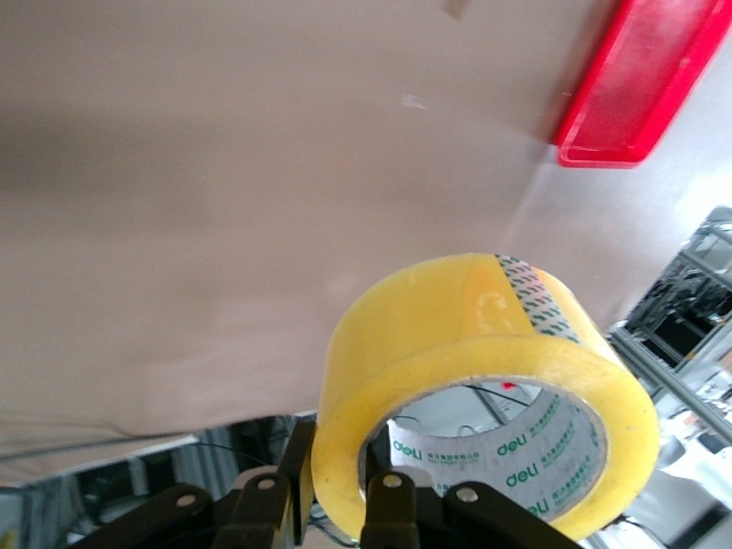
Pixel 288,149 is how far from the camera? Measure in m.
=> 0.524
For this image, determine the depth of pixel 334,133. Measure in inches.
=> 21.2
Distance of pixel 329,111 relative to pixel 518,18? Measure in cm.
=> 27.4
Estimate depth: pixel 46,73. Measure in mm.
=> 374
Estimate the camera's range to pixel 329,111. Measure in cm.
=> 51.8
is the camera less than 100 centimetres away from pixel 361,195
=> Yes.
